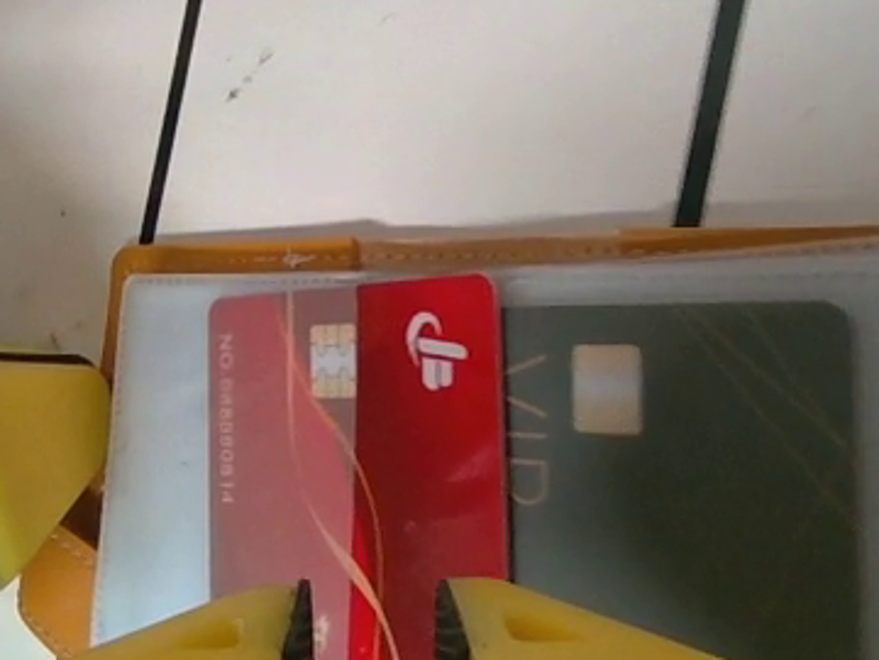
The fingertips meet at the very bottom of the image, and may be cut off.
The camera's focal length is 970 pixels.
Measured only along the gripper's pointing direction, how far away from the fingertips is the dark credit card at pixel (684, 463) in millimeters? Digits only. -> 28
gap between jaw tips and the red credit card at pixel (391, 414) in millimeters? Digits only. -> 46
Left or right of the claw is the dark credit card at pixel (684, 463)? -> right
